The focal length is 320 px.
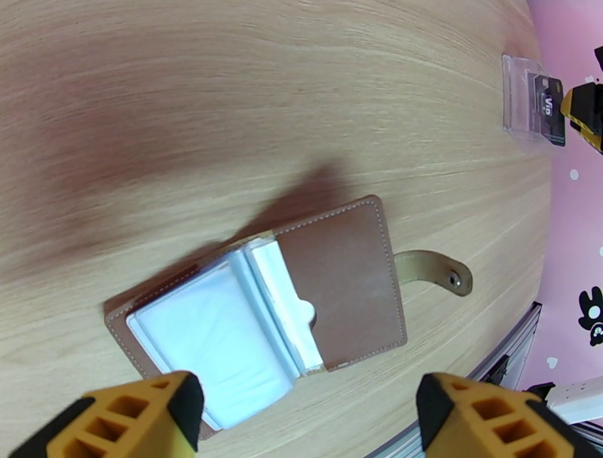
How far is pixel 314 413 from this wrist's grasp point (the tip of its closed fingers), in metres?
0.156

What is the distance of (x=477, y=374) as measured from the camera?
0.398m

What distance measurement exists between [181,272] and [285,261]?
0.054m

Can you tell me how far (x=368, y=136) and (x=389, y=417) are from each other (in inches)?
10.63

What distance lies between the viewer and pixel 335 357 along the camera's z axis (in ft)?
0.624

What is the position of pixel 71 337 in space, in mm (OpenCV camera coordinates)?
(-120, 52, 120)

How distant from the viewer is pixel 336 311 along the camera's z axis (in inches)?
6.99

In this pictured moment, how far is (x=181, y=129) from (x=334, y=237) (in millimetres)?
94

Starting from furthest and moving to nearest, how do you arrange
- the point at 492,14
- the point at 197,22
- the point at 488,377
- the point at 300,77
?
1. the point at 488,377
2. the point at 492,14
3. the point at 300,77
4. the point at 197,22

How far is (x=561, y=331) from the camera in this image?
1.693 ft

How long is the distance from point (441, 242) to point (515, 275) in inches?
9.58

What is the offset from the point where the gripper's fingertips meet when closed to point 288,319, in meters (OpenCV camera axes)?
(-0.012, -0.002, 0.083)

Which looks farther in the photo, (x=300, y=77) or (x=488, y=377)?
(x=488, y=377)

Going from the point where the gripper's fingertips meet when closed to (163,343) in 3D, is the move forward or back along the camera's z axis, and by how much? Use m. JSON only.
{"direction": "forward", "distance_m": 0.048}

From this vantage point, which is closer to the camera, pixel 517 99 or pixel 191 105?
pixel 191 105

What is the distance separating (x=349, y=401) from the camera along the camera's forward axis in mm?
236

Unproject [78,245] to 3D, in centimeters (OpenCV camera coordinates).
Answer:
(-10.6, 0.4, 11.7)

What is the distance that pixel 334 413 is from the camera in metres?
0.230

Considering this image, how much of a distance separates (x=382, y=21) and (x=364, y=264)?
0.559 ft

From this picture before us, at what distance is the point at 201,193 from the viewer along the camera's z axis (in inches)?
5.76

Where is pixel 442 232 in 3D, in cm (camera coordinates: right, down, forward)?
(11.7, -0.3, 25.4)

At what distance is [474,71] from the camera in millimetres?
249

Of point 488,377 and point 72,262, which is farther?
point 488,377

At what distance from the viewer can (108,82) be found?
0.109 m

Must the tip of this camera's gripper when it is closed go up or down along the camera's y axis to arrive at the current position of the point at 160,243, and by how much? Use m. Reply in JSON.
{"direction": "up", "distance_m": 0.045}

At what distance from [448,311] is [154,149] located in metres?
0.291

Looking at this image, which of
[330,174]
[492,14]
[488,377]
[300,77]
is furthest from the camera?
[488,377]
